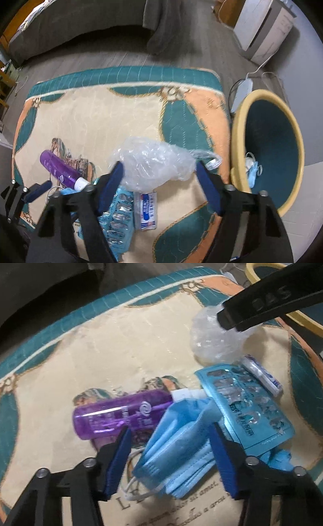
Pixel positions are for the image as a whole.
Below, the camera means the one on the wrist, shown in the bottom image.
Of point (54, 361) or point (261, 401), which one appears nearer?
point (261, 401)

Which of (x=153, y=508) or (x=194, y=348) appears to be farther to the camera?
(x=194, y=348)

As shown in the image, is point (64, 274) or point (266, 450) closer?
point (266, 450)

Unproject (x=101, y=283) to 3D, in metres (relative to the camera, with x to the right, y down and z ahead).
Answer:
(-0.244, -0.431, 0.543)

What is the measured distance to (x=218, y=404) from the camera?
0.13 m

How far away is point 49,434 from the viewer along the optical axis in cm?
16.0

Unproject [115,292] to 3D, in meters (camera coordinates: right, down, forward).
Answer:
(-0.075, -0.159, 0.232)

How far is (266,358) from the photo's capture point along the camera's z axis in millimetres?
173

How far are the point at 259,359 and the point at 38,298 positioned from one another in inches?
43.41

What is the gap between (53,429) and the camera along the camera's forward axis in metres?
0.16

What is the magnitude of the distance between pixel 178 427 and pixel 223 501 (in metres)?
0.08

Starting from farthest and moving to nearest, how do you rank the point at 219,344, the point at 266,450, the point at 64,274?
1. the point at 64,274
2. the point at 219,344
3. the point at 266,450

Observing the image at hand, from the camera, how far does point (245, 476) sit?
0.215 ft

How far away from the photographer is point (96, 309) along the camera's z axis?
0.719 feet

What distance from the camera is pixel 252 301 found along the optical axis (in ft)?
0.22

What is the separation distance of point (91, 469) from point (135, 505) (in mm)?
87

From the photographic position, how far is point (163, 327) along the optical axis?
205 mm

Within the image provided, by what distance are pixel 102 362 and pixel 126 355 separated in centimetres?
2.9

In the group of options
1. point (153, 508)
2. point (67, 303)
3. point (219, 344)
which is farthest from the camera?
point (67, 303)

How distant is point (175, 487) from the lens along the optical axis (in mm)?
121

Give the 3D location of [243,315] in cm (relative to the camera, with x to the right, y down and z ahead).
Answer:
(4.3, -4.2, 7.7)

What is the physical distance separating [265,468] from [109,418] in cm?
11.6

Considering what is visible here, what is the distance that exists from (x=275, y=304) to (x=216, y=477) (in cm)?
13.8
